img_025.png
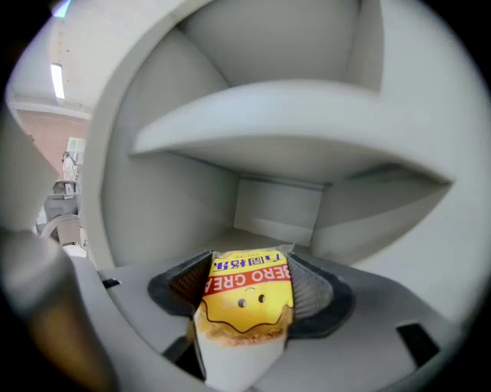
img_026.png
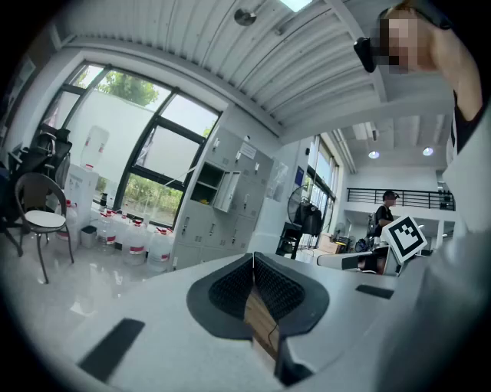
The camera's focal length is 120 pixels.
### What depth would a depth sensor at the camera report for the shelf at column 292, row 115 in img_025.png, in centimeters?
Roughly 3.9 cm.

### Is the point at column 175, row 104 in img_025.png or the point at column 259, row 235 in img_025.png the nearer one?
The point at column 175, row 104 in img_025.png.

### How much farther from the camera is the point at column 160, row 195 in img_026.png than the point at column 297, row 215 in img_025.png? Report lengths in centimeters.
117.7 cm.

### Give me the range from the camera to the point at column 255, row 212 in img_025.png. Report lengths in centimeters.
Roughly 40.0 cm.

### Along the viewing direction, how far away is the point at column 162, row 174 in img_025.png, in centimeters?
Roughly 16.1 cm.

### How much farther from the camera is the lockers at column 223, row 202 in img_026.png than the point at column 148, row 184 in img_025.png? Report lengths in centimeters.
99.0 cm.

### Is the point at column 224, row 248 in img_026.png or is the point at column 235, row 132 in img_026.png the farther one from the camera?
The point at column 235, row 132 in img_026.png.

